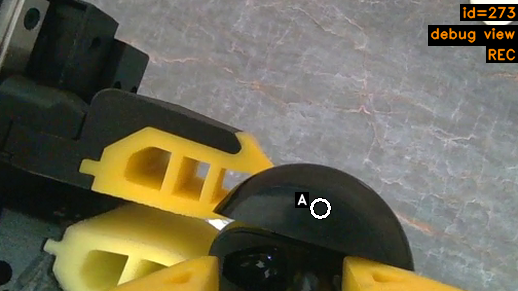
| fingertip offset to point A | right by 1 cm; up by 2 cm; forward by 0 cm |
